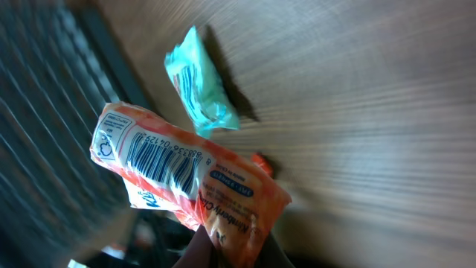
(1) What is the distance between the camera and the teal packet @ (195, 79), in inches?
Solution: around 10.4 inches
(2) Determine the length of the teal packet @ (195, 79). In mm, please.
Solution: around 103 millimeters
